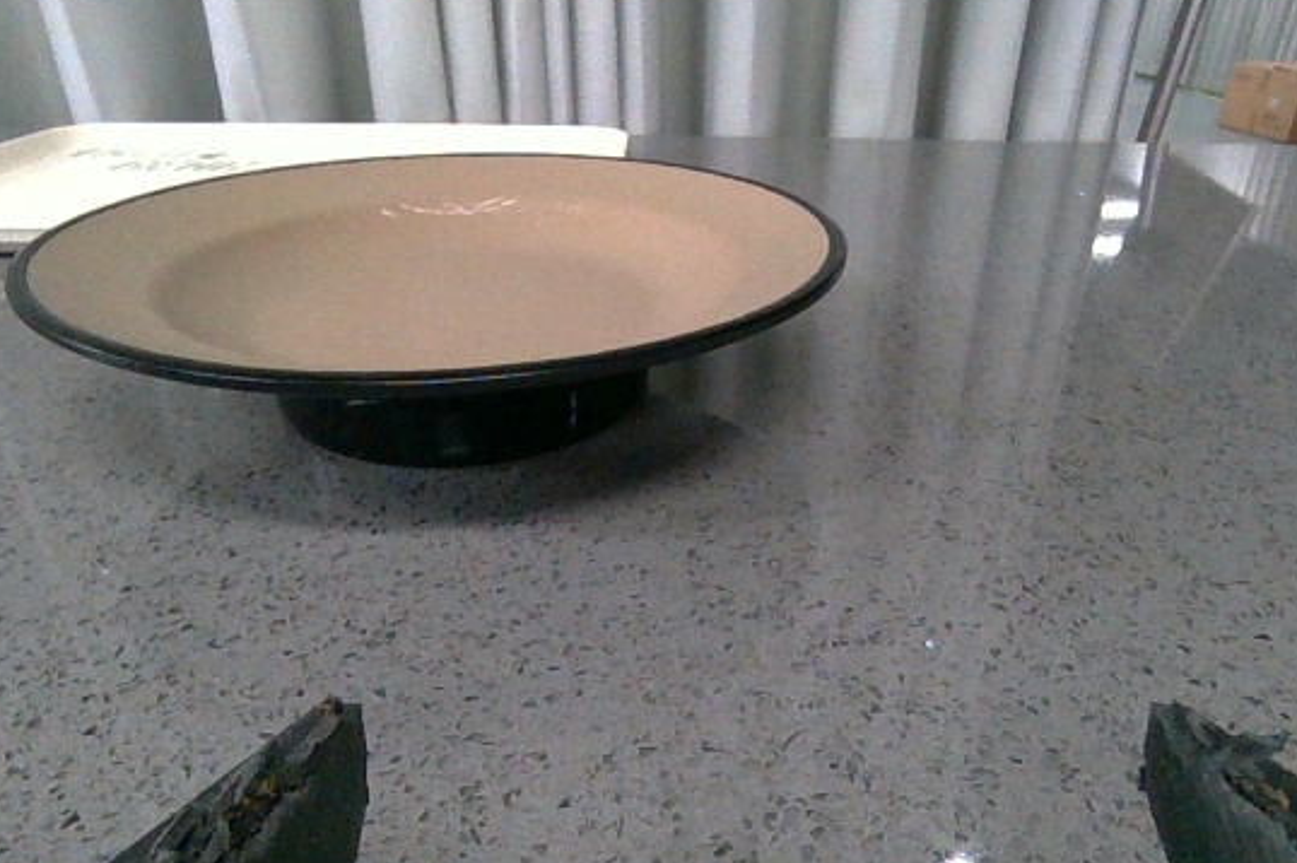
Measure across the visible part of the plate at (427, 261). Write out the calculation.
True size ≈ 18.3 cm
Opposite edges: (15, 312), (801, 312)
Size in pixels = 801 - 15 = 786 px
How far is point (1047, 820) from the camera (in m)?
0.151
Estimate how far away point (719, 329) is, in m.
0.219
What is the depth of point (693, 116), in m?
0.713
